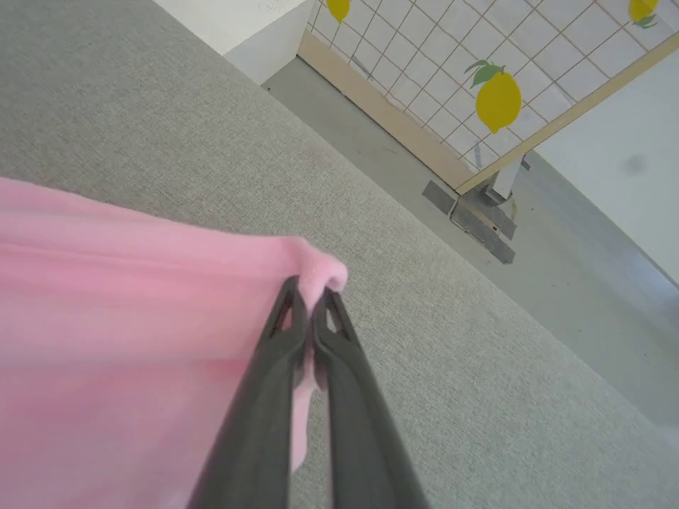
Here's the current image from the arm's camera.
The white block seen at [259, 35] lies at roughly 56.0 cm from the camera.
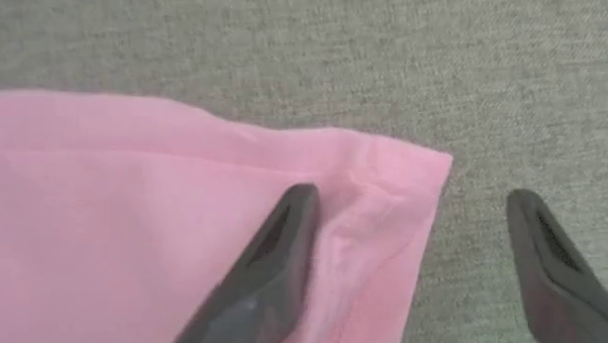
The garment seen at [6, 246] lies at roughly 12.2 cm from the camera.
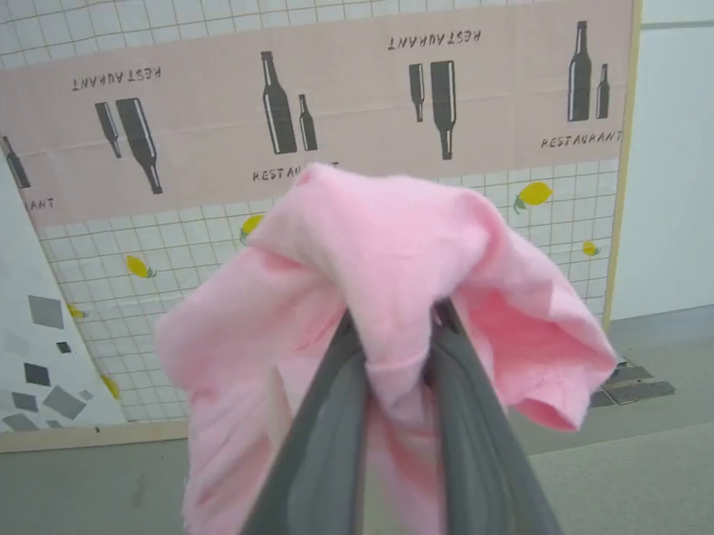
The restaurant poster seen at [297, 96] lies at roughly 67.9 cm from the camera.
